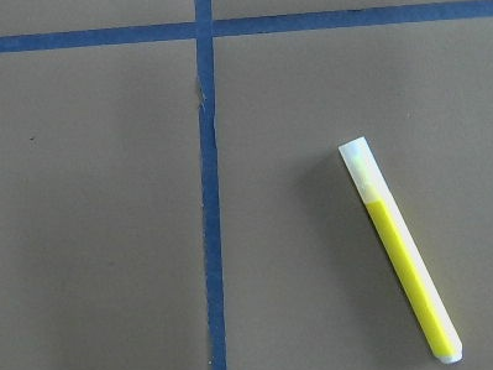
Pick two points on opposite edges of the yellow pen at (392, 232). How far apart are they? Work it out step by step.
Actual span ≈ 13.3 cm
Edges: (350, 142), (453, 361)
Apparent span = √((453 − 350)² + (361 − 142)²) = 242 px
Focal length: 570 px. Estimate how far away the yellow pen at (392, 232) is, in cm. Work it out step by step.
Distance = focal length × actual span ÷ apparent span = 570 × 13.3 ÷ 242 = 31.3 cm
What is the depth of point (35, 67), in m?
0.354
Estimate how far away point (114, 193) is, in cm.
34.6
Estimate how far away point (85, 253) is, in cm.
34.7
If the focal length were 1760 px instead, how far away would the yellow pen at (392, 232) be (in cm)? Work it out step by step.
Distance = focal length × actual span ÷ apparent span = 1760 × 13.3 ÷ 242 = 96.7 cm
